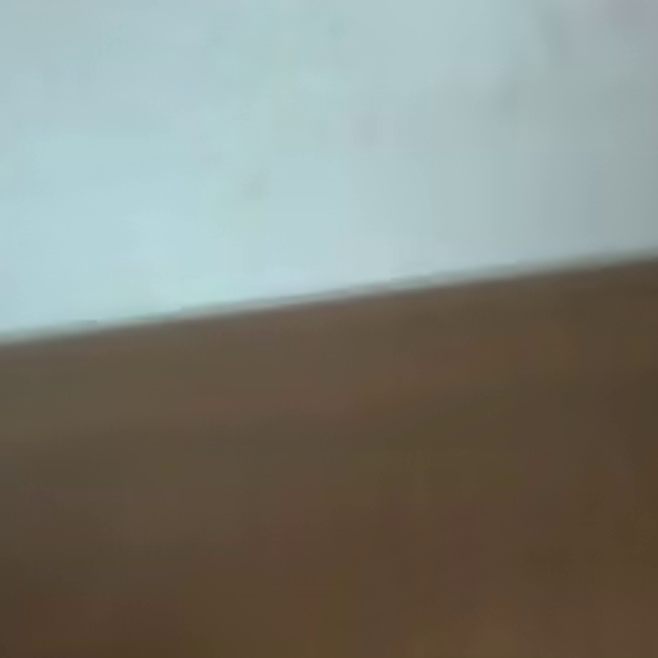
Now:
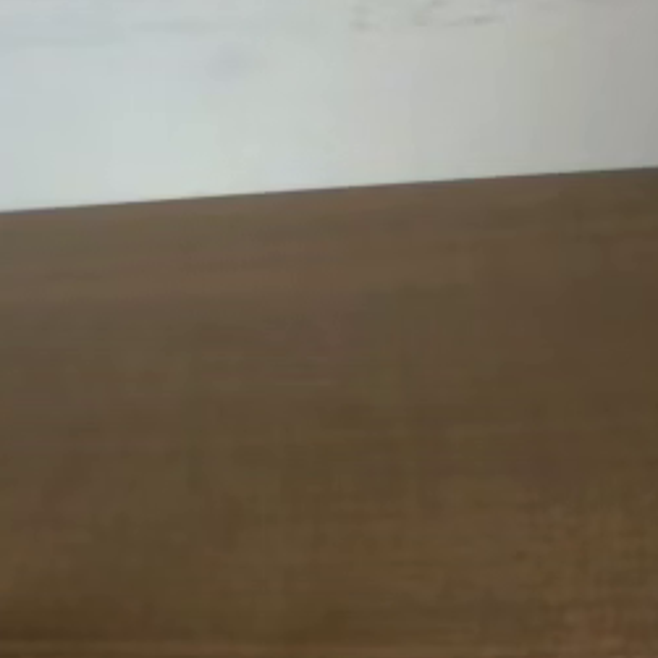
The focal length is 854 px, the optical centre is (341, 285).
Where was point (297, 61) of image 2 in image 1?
[308, 181]
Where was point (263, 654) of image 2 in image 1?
out of view
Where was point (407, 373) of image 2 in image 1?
[428, 482]
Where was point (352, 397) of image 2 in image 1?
[379, 509]
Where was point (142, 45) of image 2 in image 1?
[165, 176]
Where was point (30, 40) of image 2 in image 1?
[62, 178]
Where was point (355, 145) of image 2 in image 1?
[367, 252]
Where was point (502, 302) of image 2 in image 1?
[512, 404]
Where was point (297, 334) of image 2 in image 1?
[324, 446]
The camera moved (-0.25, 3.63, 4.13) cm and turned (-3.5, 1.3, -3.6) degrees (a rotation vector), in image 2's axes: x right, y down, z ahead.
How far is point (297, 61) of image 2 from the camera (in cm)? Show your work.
In image 1: (308, 181)
Lens distortion: small
Corrected for the turn = (308, 181) rotated by (3.5, -1.3, 3.6) degrees = (296, 125)
Disparity in y = 125 - 61 = 64 px
Pixels from centre = 125 - 285 = -160 px
Depth = (focal length · move down - pixels from centre · move ahead) / disparity = (854 · 3.63 - (-160) · 4.13) / 64 = (3100.02 - (-660.8)) / 64 = 3760.82 / 64 = 58.8 cm
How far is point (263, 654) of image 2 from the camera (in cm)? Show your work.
In image 1: out of view, so can't triangulate
Depth by eye ≈ 28.8 cm
